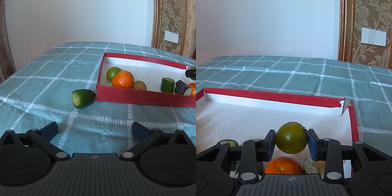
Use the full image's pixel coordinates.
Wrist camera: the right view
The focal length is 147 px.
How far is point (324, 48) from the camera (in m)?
0.81
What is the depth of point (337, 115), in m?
0.26
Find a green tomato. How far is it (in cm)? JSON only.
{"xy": [291, 137], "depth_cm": 12.4}
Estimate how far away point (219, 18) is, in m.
0.70
